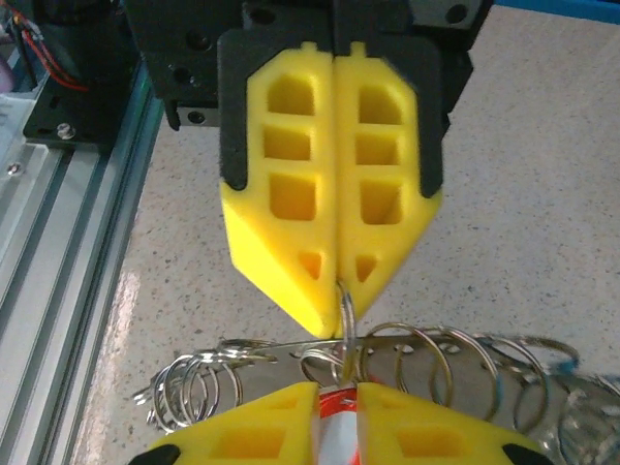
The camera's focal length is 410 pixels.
> Going 60 mm along the direction the fingers point: short of the small red-rimmed plastic key tag at x=336, y=450 still?
yes
> My camera shows the small red-rimmed plastic key tag at x=336, y=450; should I move up or down in this frame to point straight at it?
down
